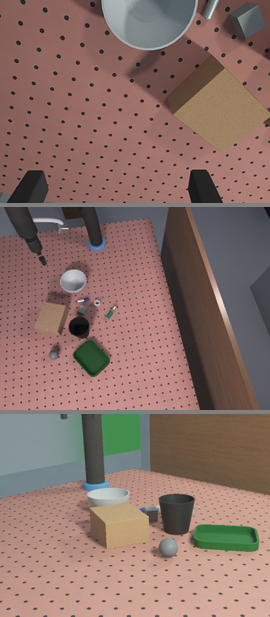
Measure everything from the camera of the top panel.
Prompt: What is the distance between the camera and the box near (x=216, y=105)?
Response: Estimated at 33.6 centimetres.

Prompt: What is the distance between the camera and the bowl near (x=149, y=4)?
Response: Estimated at 31.8 centimetres.

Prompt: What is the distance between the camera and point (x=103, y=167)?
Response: Estimated at 48.1 centimetres.

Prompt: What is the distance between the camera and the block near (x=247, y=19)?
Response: Estimated at 30.3 centimetres.

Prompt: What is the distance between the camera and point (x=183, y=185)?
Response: Estimated at 51.2 centimetres.

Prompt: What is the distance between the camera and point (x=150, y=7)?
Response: Estimated at 32.0 centimetres.

